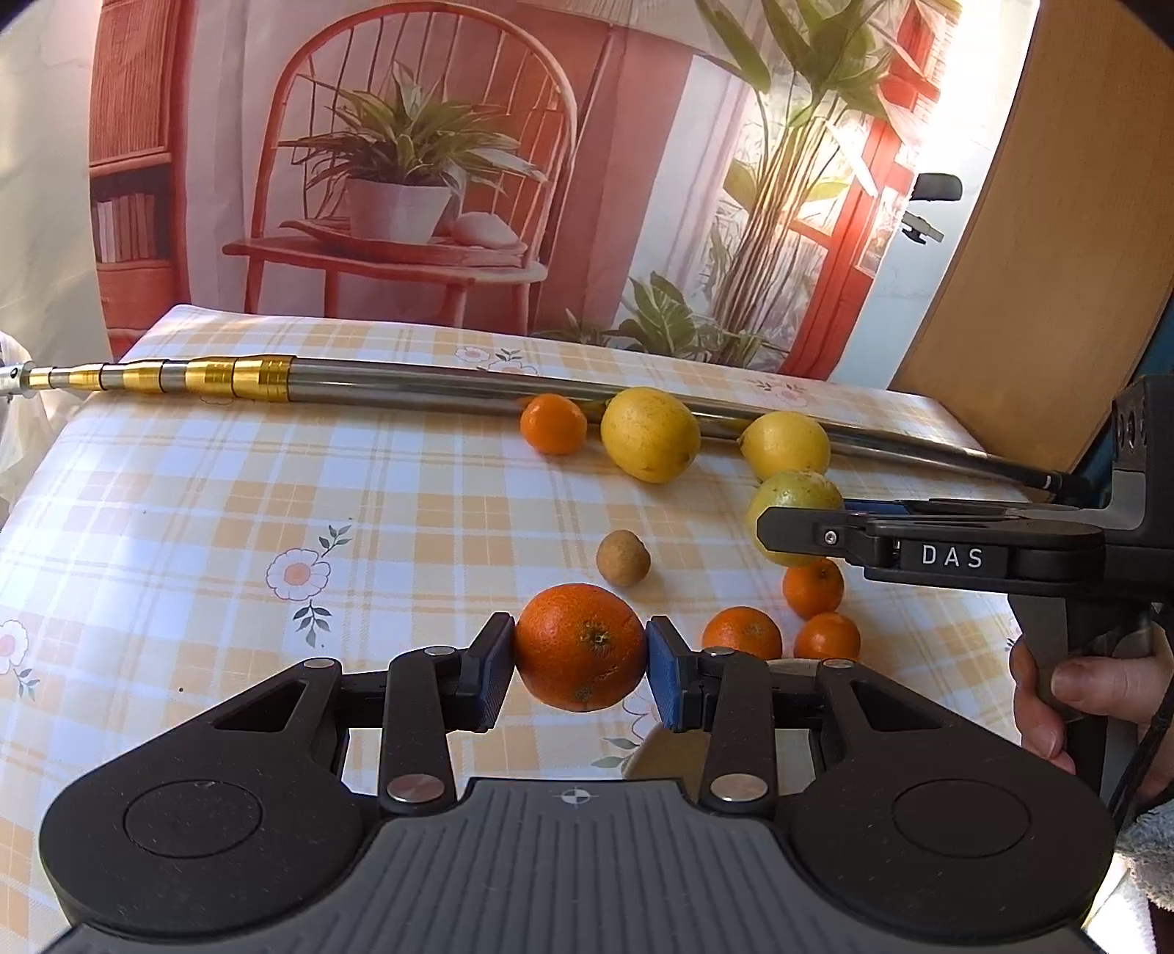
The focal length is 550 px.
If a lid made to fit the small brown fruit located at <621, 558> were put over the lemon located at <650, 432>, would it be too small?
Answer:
yes
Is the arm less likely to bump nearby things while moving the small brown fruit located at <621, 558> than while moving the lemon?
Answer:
yes
